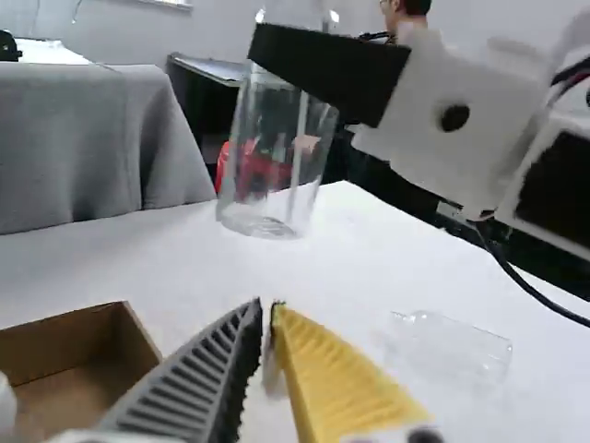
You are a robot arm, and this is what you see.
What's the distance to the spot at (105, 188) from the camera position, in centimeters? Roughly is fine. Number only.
54

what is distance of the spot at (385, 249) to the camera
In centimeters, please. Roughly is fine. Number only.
60

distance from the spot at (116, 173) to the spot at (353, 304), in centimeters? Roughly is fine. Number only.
34

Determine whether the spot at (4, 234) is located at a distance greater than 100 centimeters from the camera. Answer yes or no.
no

